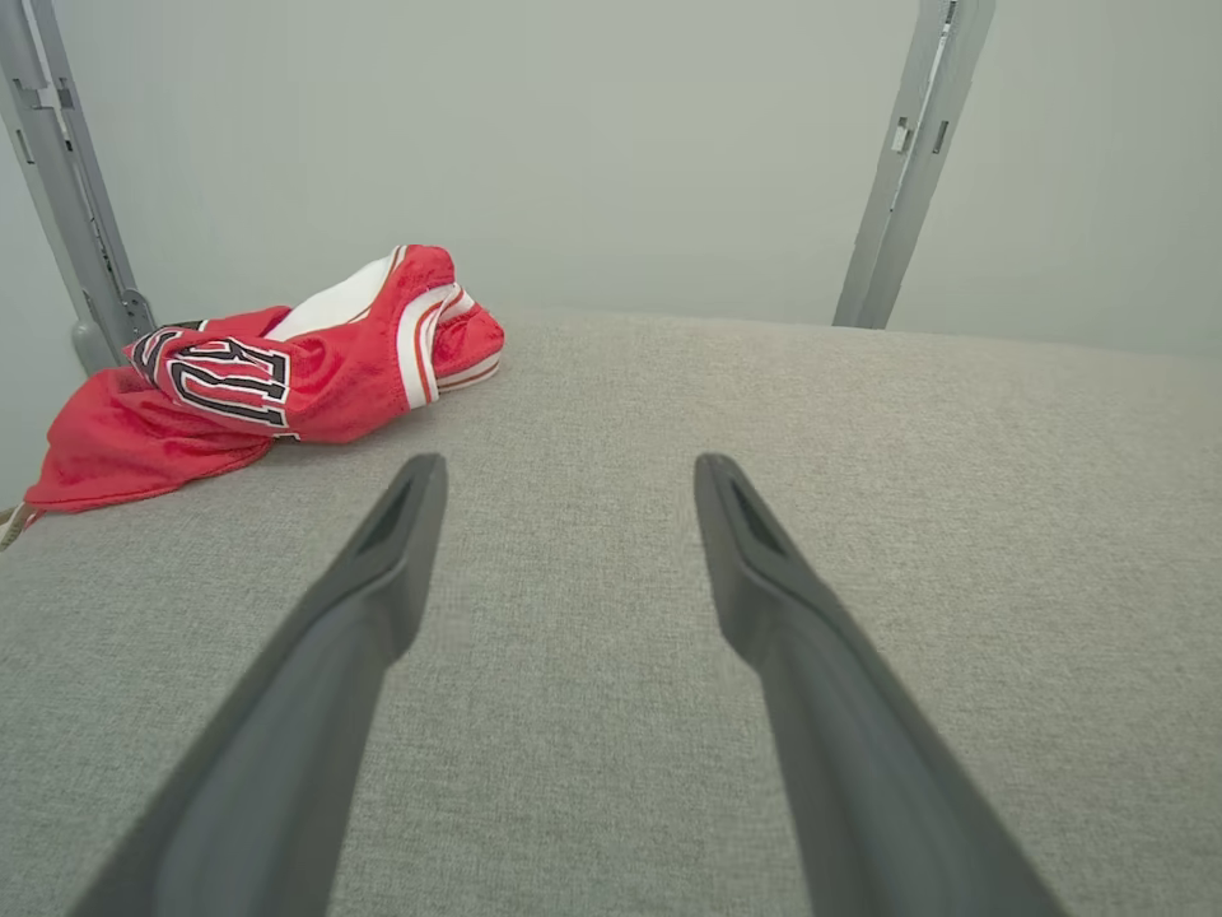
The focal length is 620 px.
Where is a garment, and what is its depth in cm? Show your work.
Pixel: (304, 373)
Endpoints: (47, 454), (481, 308)
Size in pixels = sqrt((481 - 47)^2 + (454 - 308)^2) = 458 px
Physical size ≈ 26.4 cm
Distance = focal length * physical size / size in pixels = 620 * 26.4 / 458 = 35.7 cm
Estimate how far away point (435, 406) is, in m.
0.381
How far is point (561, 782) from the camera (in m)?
0.209
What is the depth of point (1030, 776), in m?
0.210
